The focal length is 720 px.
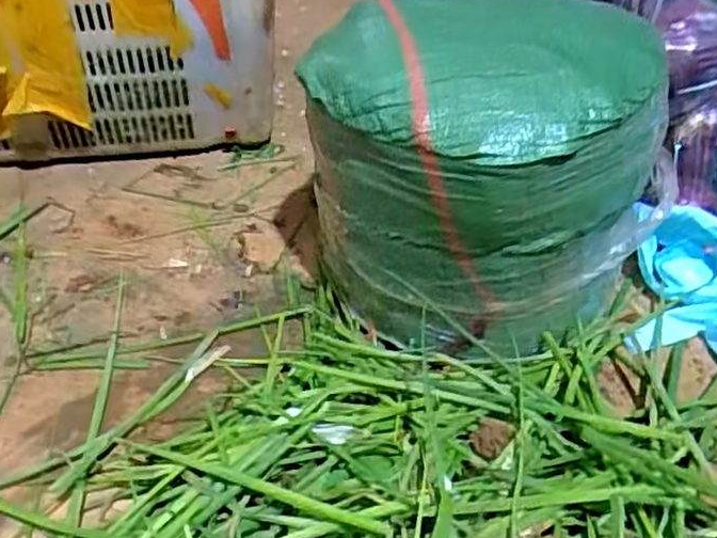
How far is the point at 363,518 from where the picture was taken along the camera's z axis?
47.5 cm

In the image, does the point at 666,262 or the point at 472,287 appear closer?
the point at 472,287

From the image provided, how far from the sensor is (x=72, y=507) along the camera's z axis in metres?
0.545

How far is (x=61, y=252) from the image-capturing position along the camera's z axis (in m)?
0.771

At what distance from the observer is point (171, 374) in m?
0.645

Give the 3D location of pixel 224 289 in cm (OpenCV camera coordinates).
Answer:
(-13.7, 2.1, 73.3)

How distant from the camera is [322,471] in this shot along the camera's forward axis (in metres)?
0.522

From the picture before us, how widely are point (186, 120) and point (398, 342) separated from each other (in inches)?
16.09

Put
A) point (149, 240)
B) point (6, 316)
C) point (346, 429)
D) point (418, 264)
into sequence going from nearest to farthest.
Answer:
point (346, 429)
point (418, 264)
point (6, 316)
point (149, 240)

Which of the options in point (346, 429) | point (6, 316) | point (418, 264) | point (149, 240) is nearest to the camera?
point (346, 429)

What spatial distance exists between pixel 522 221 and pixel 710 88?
309 millimetres

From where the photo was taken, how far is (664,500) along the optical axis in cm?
50.8

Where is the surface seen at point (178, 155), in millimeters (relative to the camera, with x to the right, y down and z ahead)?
(-228, -144, 906)

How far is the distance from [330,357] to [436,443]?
0.130 metres

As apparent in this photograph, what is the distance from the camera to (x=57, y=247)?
0.777 m

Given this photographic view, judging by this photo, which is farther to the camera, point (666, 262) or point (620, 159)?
point (666, 262)

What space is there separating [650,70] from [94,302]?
0.549 meters

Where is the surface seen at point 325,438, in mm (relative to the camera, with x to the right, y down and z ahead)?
(-24, 125, 531)

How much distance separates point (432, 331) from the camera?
63.0 centimetres

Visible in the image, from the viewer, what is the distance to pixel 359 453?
530 mm

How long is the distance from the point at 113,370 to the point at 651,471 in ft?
1.491

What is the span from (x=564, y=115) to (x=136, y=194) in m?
0.531

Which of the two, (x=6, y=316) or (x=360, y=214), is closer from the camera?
(x=360, y=214)
